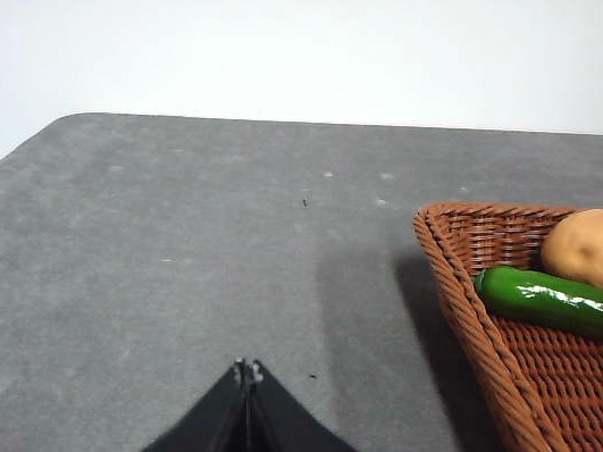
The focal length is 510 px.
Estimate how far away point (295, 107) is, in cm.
72.8
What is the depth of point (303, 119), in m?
0.74
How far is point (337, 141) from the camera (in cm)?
67.0
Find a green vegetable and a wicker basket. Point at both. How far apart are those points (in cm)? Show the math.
Green vegetable: pixel (530, 295), depth ~ 32.3 cm
Wicker basket: pixel (538, 374), depth ~ 29.6 cm
Gap across the image ~ 4.5 cm
Depth gap = 32.3 - 29.6 = 2.7 cm
Distance = sqrt(gap across the image**2 + depth gap**2) = sqrt(4.5**2 + 2.7**2) = 5.2 cm
